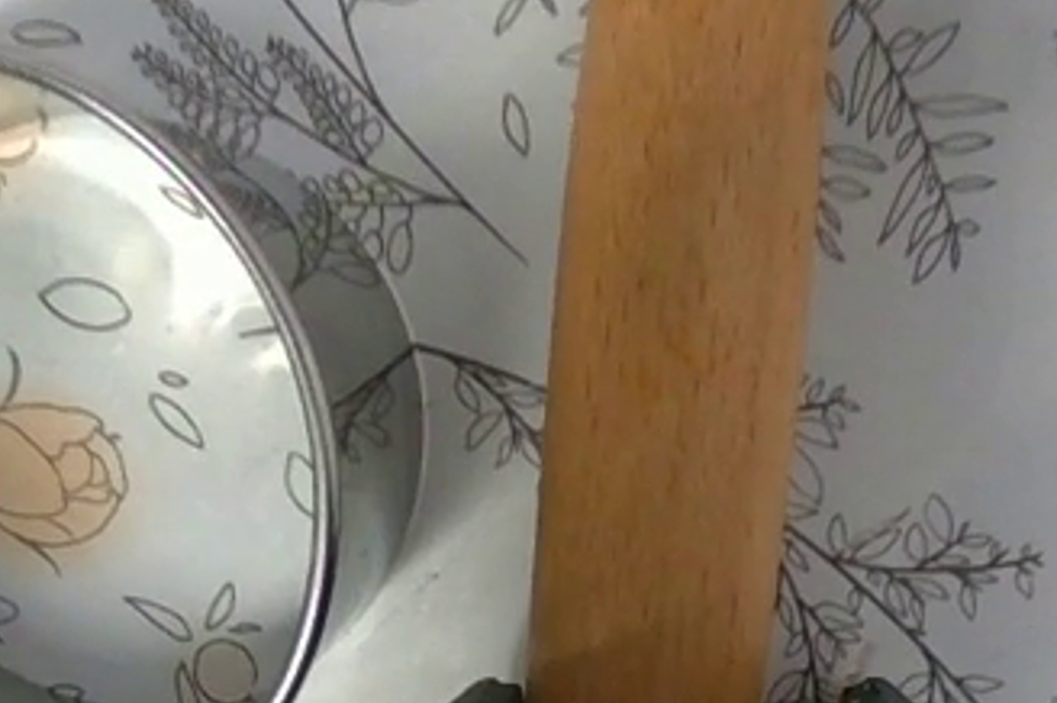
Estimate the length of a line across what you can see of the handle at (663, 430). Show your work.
True size ~ 2.3 cm
Edges: (547, 419), (791, 444)
Size in pixels = sqrt((791 - 547)**2 + (444 - 419)**2) = 245 px
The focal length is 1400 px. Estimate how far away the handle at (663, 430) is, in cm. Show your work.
Depth = focal length * true size / size in pixels = 1400 * 2.3 / 245 = 13.1 cm
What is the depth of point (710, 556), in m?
0.130
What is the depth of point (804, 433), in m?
0.148
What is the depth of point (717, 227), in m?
0.124
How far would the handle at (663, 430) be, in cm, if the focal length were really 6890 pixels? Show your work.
Depth = focal length * true size / size in pixels = 6890 * 2.3 / 245 = 64.7 cm
